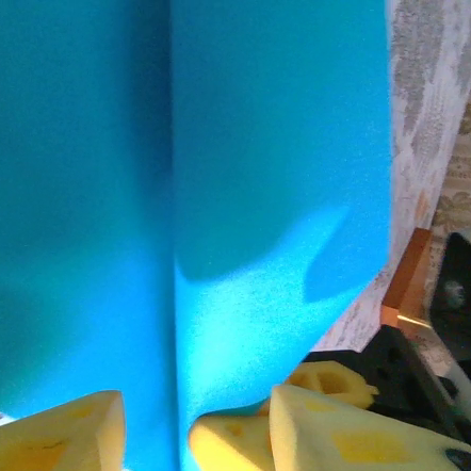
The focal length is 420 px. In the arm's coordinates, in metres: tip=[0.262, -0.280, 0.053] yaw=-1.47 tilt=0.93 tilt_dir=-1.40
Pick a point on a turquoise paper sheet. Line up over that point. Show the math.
Turquoise paper sheet: at (151, 178)
Going straight down, the gripper lands at: (99, 356)
Offset right in the picture ~ 0.022 m
Offset up in the picture ~ 0.045 m
Picture right, in the arm's axes = (cos(yaw), sin(yaw)) = (cos(-1.47), sin(-1.47)) = (0.101, -0.995)
Picture up, in the arm's axes = (-sin(yaw), cos(yaw)) = (0.995, 0.101)
Move = offset right * picture right + offset up * picture up = 0.022 * (0.101, -0.995) + 0.045 * (0.995, 0.101) = (0.047, -0.017) m
New position = tip + move = (0.262, -0.280) + (0.047, -0.017) = (0.309, -0.297) m
Length of the move = sqrt(0.047**2 + (-0.017)**2) = 0.050 m
Lined up before moving (within 0.02 m)? 0.050 >= 0.02, so no
